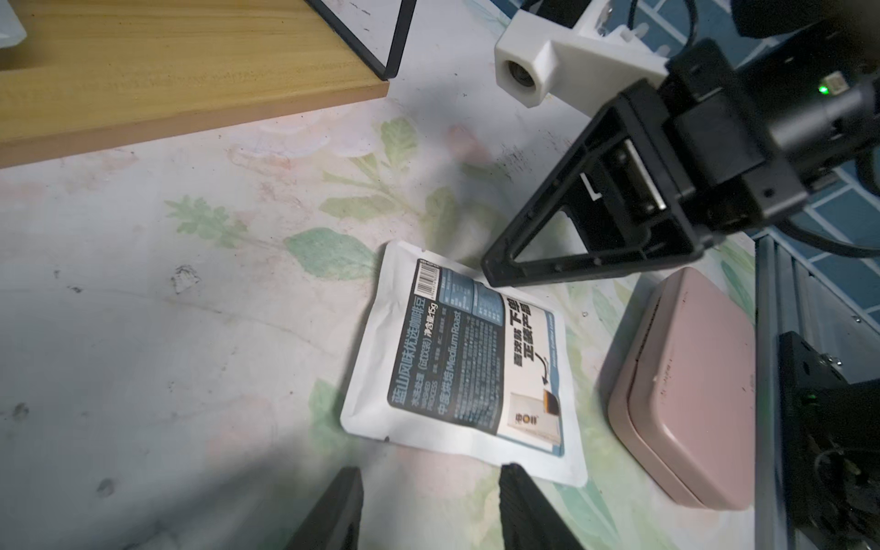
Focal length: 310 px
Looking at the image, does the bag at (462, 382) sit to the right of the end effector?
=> Yes.
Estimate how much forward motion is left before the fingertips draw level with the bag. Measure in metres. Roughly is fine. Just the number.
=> 0.05
